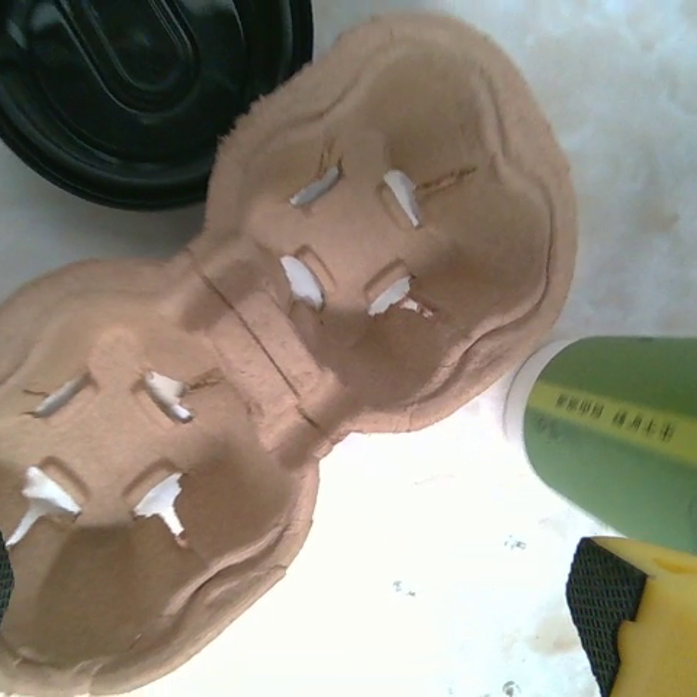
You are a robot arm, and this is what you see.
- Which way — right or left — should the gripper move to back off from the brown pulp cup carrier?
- Left.
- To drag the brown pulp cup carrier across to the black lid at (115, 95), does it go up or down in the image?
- Up.
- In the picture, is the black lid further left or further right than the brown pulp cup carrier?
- Left.
